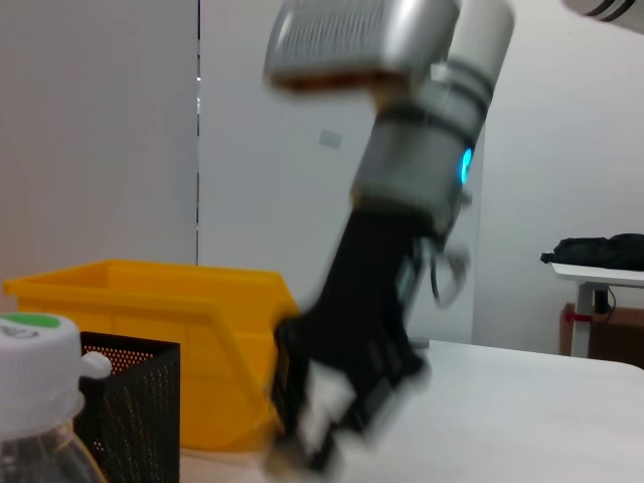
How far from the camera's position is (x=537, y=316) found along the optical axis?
252.2 centimetres

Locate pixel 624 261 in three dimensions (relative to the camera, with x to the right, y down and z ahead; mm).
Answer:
(985, 54, 1974)

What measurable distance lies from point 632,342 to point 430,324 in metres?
1.56

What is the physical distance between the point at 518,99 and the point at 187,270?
2.15 meters

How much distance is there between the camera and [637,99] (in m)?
2.34

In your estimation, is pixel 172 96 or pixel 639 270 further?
pixel 639 270

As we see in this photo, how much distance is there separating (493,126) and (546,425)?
6.832ft

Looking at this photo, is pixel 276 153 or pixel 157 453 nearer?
pixel 157 453

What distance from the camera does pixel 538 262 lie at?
2496mm

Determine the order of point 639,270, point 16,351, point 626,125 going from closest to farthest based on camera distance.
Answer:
point 16,351, point 639,270, point 626,125

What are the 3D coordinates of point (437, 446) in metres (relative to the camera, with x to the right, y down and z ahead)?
(0.100, 0.167, 0.508)

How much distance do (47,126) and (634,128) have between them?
2.30 m

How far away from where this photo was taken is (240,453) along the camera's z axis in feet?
1.58

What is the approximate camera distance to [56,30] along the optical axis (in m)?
0.63

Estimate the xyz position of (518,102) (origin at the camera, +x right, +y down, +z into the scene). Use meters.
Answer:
(0.804, -0.563, 2.443)

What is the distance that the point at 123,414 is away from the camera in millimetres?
315

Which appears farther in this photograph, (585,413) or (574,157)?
(574,157)

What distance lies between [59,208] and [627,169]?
7.482 ft

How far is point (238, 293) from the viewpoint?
0.58 meters

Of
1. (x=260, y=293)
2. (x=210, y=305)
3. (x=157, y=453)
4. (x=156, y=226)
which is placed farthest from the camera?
(x=156, y=226)

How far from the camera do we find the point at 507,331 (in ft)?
8.42

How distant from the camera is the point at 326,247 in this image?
0.88 meters

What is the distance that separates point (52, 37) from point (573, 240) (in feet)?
6.21
